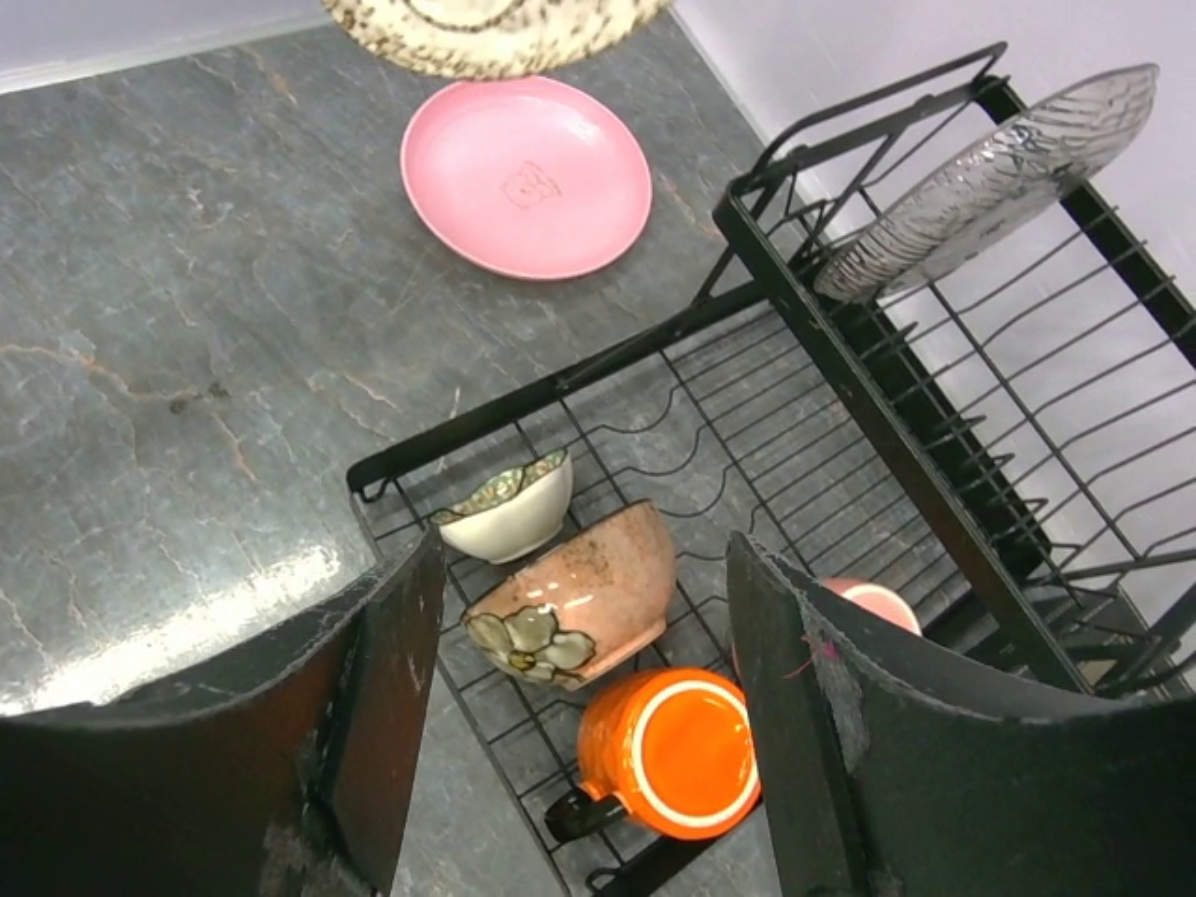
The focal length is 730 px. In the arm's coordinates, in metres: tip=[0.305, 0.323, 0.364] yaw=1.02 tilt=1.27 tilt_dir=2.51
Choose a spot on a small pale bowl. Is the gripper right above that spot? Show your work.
Small pale bowl: at (512, 512)
Spot straight below the gripper: (461, 690)
Offset right in the picture ≈ 0.017 m
Offset up in the picture ≈ 0.090 m
Picture right, in the arm's axes = (cos(yaw), sin(yaw)) = (cos(1.02), sin(1.02)) = (0.523, 0.852)
Picture up, in the arm's axes = (-sin(yaw), cos(yaw)) = (-0.852, 0.523)
Move = offset right * picture right + offset up * picture up = 0.017 * (0.523, 0.852) + 0.090 * (-0.852, 0.523) = (-0.068, 0.062) m
Target = tip + move = (0.305, 0.323) + (-0.068, 0.062) = (0.237, 0.385) m
Distance to move = sqrt((-0.068)^2 + 0.062^2) = 0.092 m
Lined up (within 0.02 m)? 0.092 >= 0.02, so no
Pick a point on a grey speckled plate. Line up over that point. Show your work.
Grey speckled plate: at (1006, 178)
Spot straight below the gripper: (461, 690)
Offset right in the picture ≈ 0.168 m
Offset up in the picture ≈ 0.157 m
Picture right, in the arm's axes = (cos(yaw), sin(yaw)) = (cos(1.02), sin(1.02)) = (0.523, 0.852)
Picture up, in the arm's axes = (-sin(yaw), cos(yaw)) = (-0.852, 0.523)
Move = offset right * picture right + offset up * picture up = 0.168 * (0.523, 0.852) + 0.157 * (-0.852, 0.523) = (-0.046, 0.225) m
Target = tip + move = (0.305, 0.323) + (-0.046, 0.225) = (0.259, 0.548) m
Distance to move = sqrt((-0.046)^2 + 0.225^2) = 0.230 m
Lined up before the move (within 0.02 m)? 0.230 >= 0.02, so no
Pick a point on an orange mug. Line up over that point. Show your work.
Orange mug: at (666, 755)
Spot straight below the gripper: (461, 690)
Offset right in the picture ≈ 0.097 m
Offset up in the picture ≈ -0.039 m
Picture right, in the arm's axes = (cos(yaw), sin(yaw)) = (cos(1.02), sin(1.02)) = (0.523, 0.852)
Picture up, in the arm's axes = (-sin(yaw), cos(yaw)) = (-0.852, 0.523)
Move = offset right * picture right + offset up * picture up = 0.097 * (0.523, 0.852) + (-0.039) * (-0.852, 0.523) = (0.084, 0.062) m
Target = tip + move = (0.305, 0.323) + (0.084, 0.062) = (0.389, 0.385) m
Distance to move = sqrt(0.084^2 + 0.062^2) = 0.104 m
Lined up before the move (within 0.02 m)? 0.104 >= 0.02, so no
